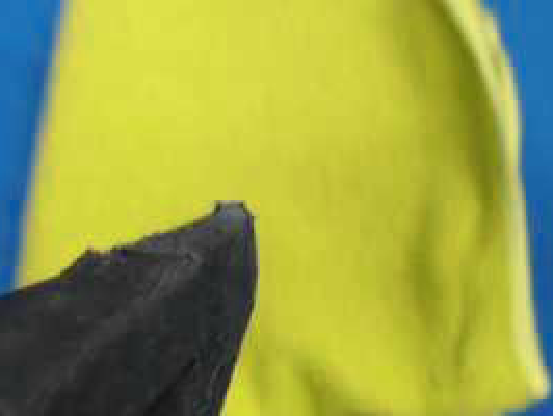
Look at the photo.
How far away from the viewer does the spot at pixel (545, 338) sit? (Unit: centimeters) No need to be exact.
around 37 cm
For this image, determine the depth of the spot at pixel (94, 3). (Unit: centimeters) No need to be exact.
around 42 cm
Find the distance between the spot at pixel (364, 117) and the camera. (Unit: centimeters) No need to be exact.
around 39 cm
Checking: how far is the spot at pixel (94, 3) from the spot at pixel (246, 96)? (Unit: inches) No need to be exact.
around 2 in
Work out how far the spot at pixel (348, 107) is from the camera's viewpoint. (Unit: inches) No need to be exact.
around 16 in
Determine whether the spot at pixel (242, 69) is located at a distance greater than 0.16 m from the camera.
yes
